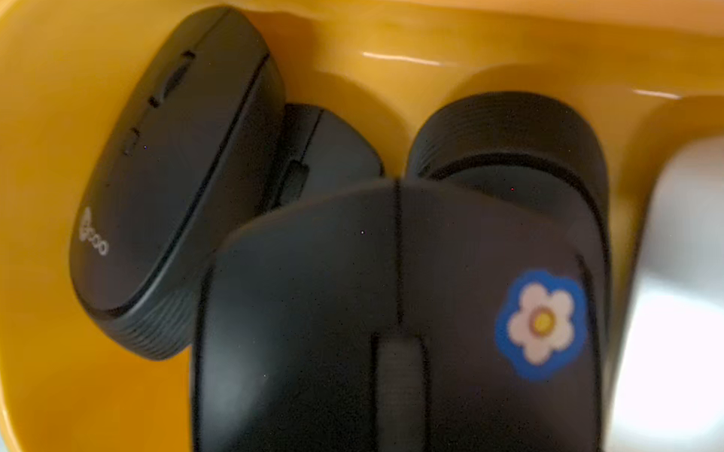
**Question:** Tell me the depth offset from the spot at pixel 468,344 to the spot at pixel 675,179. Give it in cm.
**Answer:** approx. 4.9 cm

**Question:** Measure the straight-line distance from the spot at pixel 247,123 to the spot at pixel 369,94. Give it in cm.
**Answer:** approx. 4.1 cm

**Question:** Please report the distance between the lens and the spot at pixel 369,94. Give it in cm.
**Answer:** approx. 16.3 cm

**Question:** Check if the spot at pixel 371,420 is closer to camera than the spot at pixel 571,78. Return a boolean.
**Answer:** true

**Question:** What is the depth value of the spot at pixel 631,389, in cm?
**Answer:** approx. 14.0 cm

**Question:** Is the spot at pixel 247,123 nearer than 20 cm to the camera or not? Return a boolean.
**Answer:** true

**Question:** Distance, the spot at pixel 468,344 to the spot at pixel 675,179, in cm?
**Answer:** approx. 8.7 cm

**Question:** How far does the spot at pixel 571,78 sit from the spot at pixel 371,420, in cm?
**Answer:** approx. 11.0 cm

